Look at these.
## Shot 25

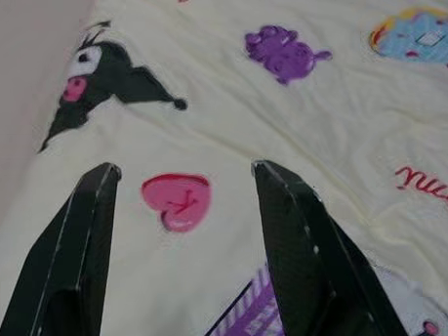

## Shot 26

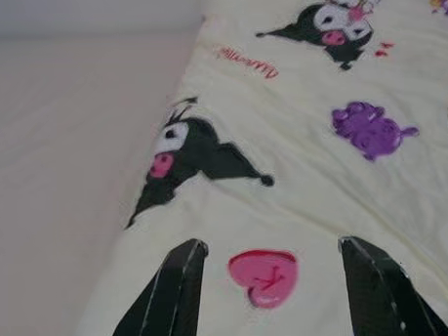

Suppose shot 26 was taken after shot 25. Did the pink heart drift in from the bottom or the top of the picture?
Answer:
The top.
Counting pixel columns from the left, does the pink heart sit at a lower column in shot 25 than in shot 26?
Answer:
Yes.
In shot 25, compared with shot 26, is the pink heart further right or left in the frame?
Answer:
Left.
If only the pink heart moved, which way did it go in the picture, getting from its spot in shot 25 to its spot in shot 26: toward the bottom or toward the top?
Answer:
Toward the bottom.
